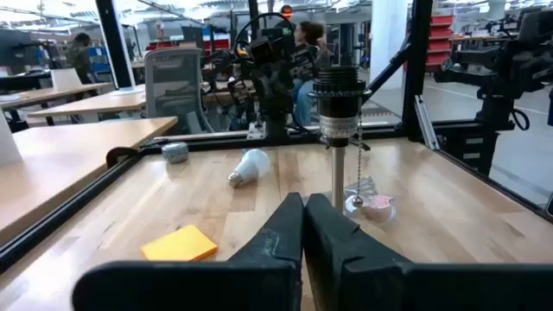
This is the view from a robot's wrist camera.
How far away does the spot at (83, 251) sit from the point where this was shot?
approximately 38.3 cm
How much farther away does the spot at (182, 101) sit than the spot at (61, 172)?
approximately 92.2 cm
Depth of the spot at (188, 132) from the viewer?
approximately 168.0 cm
